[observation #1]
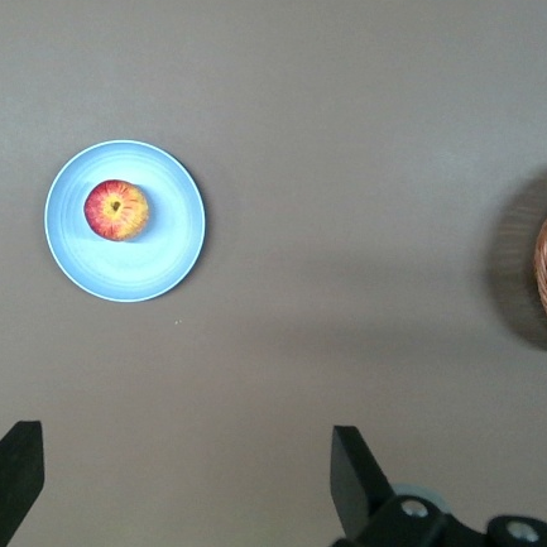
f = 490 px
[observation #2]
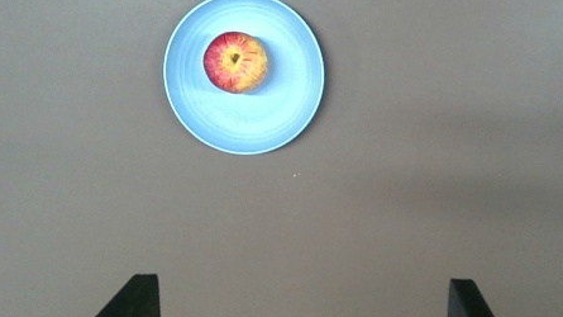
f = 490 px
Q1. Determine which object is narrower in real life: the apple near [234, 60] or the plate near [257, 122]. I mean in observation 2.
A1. apple

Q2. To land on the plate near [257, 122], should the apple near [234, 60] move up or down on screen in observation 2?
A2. down

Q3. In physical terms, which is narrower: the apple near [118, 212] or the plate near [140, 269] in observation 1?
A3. apple

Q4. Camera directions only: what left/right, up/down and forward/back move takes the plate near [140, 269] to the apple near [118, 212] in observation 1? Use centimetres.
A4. left 1.6; up 6.5; back 6.1

